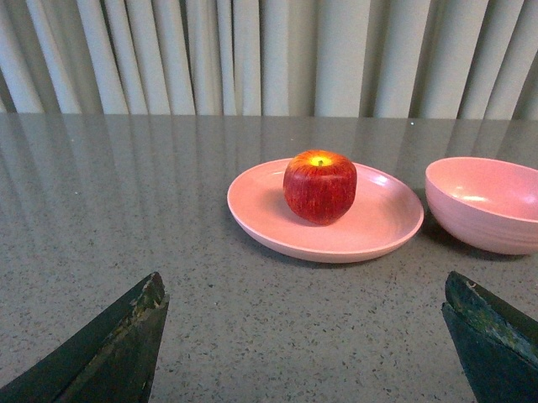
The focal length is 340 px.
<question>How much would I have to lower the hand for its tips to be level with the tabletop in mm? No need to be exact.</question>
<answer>I'd estimate 117 mm.</answer>
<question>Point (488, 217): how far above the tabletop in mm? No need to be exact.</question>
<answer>Its height is 49 mm.</answer>
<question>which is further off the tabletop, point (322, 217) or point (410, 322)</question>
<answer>It's point (322, 217).</answer>
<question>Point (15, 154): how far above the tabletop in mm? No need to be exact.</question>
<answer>It's 0 mm up.</answer>
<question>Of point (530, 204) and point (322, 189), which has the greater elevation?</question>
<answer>It's point (322, 189).</answer>
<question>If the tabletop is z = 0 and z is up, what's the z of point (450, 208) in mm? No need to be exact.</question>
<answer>It's 44 mm up.</answer>
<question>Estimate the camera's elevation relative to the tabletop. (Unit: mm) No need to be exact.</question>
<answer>It's 185 mm up.</answer>
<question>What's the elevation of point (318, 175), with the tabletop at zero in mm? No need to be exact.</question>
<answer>Its height is 63 mm.</answer>
